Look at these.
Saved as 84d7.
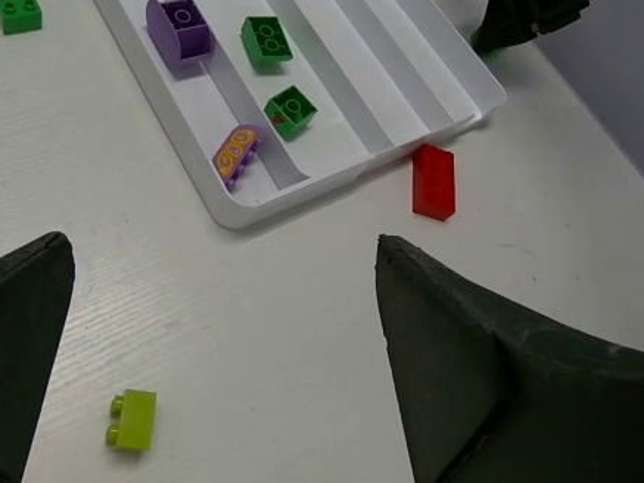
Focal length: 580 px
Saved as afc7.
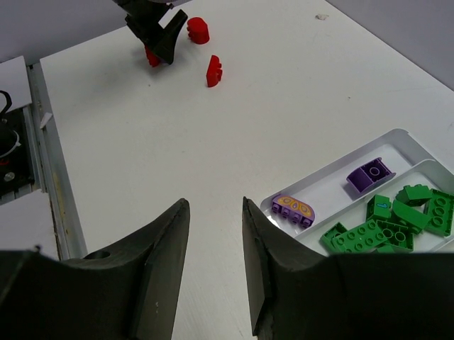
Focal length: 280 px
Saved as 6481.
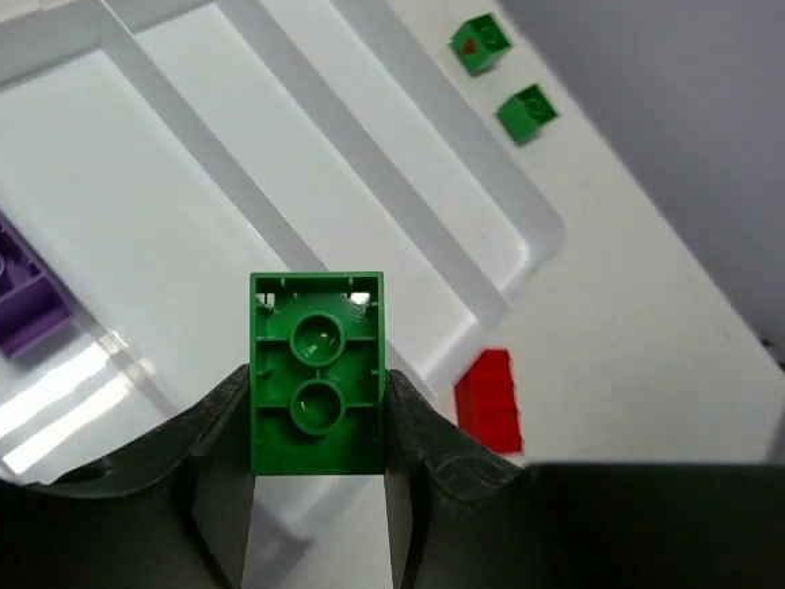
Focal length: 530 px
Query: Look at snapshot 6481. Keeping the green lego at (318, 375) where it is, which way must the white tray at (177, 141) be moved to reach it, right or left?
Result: Right.
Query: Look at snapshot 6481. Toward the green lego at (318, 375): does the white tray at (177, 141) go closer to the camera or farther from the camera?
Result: Closer.
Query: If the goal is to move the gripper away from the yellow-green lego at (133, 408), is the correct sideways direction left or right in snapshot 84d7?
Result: Right.
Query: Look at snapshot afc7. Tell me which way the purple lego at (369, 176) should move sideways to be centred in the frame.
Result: Left.
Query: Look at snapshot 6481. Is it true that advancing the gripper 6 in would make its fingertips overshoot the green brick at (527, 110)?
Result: No.
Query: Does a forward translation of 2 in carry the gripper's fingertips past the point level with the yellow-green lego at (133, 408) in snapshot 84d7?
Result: Yes.
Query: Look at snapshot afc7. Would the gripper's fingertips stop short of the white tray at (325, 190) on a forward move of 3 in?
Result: Yes.
